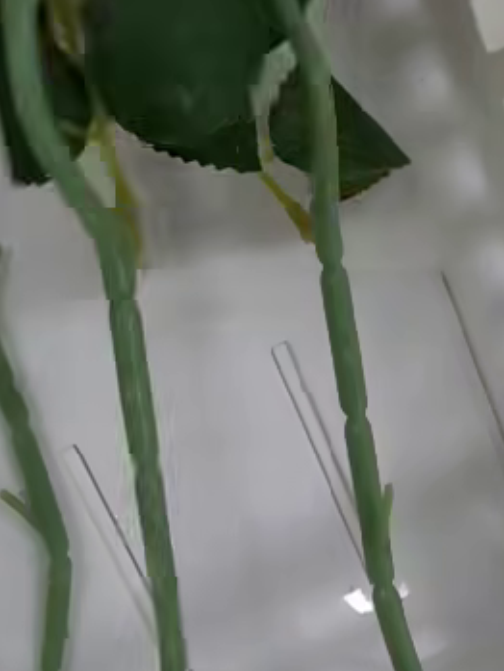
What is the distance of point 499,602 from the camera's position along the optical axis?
0.224 metres

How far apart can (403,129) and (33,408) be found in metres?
0.122

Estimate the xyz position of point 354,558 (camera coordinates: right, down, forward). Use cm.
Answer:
(2.9, 6.4, 21.4)

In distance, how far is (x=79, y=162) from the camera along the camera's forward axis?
0.191m

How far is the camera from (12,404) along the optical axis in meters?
0.190

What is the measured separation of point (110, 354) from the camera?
196 mm

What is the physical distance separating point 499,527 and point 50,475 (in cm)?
12.9

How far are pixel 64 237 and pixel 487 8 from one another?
12.1 cm

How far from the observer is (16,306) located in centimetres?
18.9

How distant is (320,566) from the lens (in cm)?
21.0

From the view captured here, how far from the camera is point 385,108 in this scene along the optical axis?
0.207 metres

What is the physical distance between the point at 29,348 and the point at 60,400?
0.015 meters

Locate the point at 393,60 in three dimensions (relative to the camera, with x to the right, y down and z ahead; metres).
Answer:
(0.036, -0.071, 0.205)

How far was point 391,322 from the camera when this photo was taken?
0.694 ft

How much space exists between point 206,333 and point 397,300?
0.175ft

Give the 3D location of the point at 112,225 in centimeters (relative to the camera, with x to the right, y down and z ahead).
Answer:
(-3.5, -2.7, 19.2)

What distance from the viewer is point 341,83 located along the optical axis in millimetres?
205
